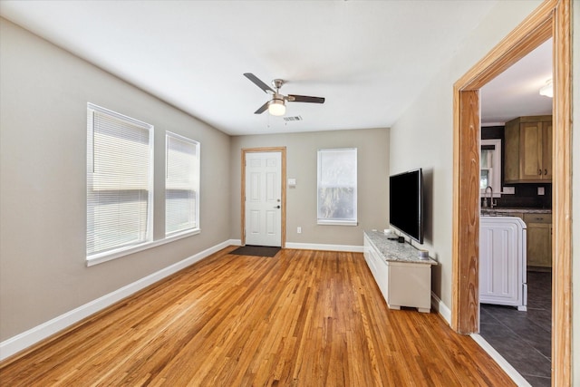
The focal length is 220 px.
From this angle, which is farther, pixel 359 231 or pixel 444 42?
pixel 359 231

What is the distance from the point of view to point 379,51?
202 centimetres

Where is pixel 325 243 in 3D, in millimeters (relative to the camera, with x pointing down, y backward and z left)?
(1048, -4652, -752)

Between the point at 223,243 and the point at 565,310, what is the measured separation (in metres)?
4.69

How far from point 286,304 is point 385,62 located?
2720 millimetres

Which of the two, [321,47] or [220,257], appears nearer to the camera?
[321,47]

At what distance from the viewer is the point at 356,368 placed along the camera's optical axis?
5.12 feet

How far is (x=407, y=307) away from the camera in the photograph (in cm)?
238

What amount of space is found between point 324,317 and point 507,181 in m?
4.03

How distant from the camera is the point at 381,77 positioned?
2.49 meters

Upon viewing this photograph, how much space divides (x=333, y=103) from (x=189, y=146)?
98.1 inches

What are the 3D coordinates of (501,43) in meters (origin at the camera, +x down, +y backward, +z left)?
(-0.97, -1.44, -1.38)

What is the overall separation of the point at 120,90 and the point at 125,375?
275cm

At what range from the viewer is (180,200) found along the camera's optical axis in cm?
359

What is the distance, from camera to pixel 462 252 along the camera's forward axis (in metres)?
1.90

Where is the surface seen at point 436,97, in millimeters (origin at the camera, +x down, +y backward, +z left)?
(-1033, -2381, -1574)

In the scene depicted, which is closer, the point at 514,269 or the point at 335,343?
the point at 335,343

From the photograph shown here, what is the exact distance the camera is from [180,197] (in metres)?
3.60

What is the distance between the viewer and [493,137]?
3.93 m

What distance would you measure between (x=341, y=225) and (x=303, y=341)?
9.66 ft

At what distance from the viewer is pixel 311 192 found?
472cm

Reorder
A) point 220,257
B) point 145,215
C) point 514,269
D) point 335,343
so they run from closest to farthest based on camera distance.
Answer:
point 335,343
point 514,269
point 145,215
point 220,257

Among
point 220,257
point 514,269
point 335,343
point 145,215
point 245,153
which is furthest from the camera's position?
point 245,153
